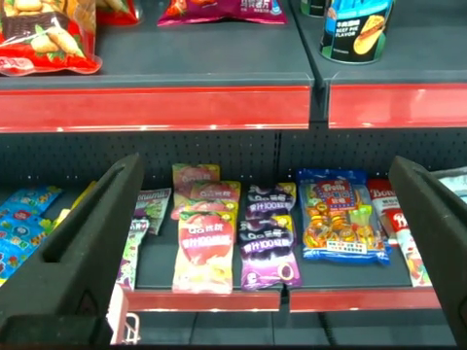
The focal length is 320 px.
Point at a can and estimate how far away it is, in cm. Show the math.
Location: (356, 17)
Edge pixels: (325, 23), (385, 34)
Apparent size = √((385 - 325)² + (34 - 23)²) = 61 px
True size ≈ 5.9 cm
Distance from the camera = focal length × true size / apparent size = 320 × 5.9 / 61 = 31.0 cm
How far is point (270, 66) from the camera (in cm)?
30.9
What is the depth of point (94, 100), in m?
0.298
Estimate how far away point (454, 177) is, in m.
0.686
